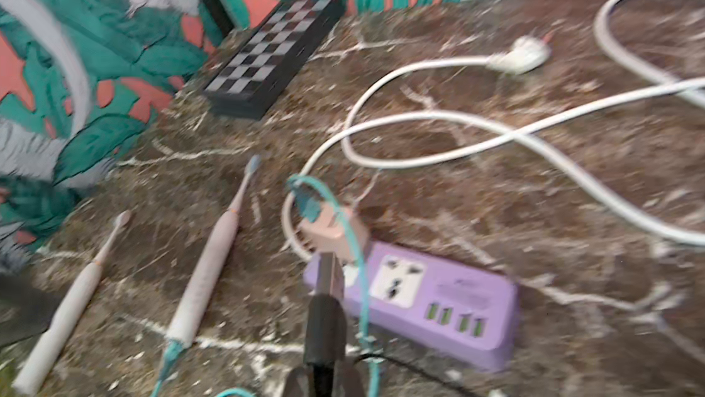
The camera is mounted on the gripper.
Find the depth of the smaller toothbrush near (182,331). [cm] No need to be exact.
38 cm
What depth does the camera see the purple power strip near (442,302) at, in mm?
287 mm
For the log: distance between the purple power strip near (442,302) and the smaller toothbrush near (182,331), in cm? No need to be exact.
23 cm
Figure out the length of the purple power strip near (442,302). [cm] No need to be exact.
10 cm
